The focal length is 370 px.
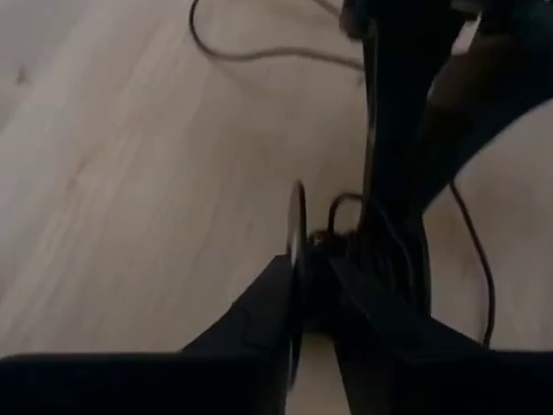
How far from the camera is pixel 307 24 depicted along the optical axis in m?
0.21

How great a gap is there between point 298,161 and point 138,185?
0.250 feet

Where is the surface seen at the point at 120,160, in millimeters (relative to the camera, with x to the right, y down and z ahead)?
(-74, -22, 177)

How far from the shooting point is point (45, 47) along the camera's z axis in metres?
0.20

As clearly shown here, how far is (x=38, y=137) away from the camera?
0.588 ft

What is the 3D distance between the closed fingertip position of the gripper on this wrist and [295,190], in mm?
70

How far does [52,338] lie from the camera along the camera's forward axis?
5.83 inches

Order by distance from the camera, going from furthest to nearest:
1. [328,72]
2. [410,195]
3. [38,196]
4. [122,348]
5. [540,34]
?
[328,72], [38,196], [122,348], [410,195], [540,34]

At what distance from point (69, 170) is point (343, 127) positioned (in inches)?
5.27

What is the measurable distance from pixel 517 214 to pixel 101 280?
19.2 centimetres

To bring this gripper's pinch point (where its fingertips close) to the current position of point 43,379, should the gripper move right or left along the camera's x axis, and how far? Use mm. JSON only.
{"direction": "left", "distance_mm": 32}

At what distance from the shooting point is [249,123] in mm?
187

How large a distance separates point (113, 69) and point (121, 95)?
1.7 centimetres

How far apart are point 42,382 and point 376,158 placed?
0.10 metres

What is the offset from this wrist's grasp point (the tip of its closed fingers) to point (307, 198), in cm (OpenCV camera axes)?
(0.4, -2.4, 6.5)

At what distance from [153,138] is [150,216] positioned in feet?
0.13

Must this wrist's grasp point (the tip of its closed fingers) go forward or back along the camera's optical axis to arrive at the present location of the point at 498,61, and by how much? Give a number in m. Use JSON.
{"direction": "back", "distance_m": 0.018}

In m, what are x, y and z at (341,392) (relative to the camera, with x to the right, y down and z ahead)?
(0.026, 0.073, 0.146)

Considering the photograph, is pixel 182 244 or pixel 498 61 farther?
pixel 182 244

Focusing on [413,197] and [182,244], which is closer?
[413,197]

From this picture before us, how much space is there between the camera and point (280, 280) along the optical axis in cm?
8.7

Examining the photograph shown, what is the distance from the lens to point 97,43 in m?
0.20

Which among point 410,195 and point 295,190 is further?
point 295,190

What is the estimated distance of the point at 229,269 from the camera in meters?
0.16

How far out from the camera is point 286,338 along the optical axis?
7.7 cm

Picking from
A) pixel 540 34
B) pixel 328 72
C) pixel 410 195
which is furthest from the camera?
pixel 328 72

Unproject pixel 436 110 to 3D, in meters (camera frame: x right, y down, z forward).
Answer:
(0.046, -0.028, 0.107)
